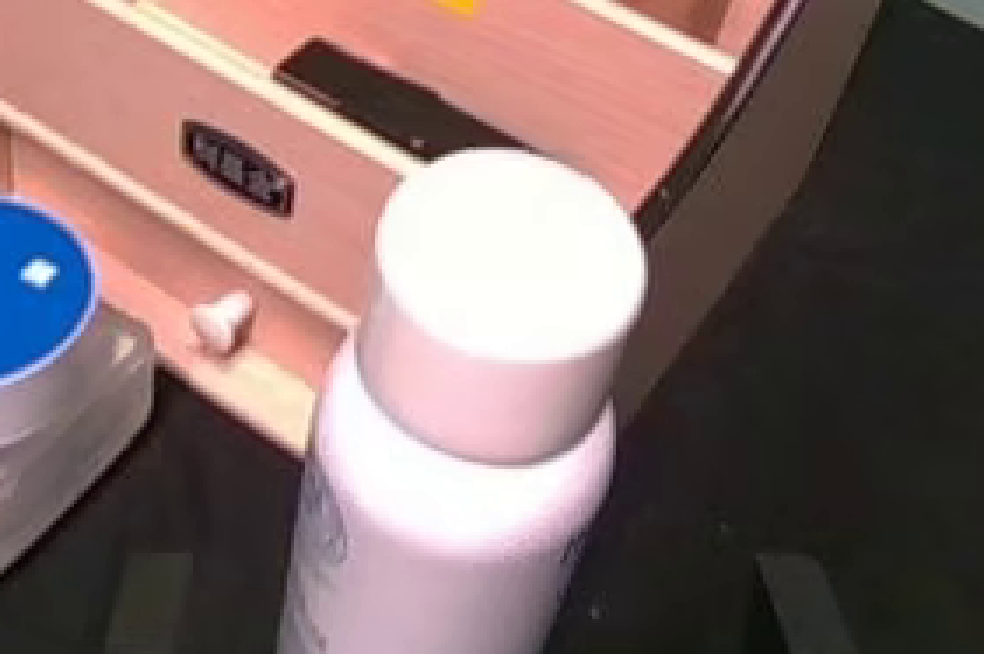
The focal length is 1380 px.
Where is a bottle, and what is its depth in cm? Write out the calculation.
Pixel: (460, 449)
Edges: (304, 465), (577, 556)
Size in the image = sqrt((577 - 304)^2 + (556 - 465)^2) = 288 px
Physical size ≈ 3.9 cm
Depth = focal length * physical size / size in the image = 1380 * 3.9 / 288 = 18.7 cm
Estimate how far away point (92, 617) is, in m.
0.281
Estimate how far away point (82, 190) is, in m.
0.339
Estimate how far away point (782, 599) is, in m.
0.153
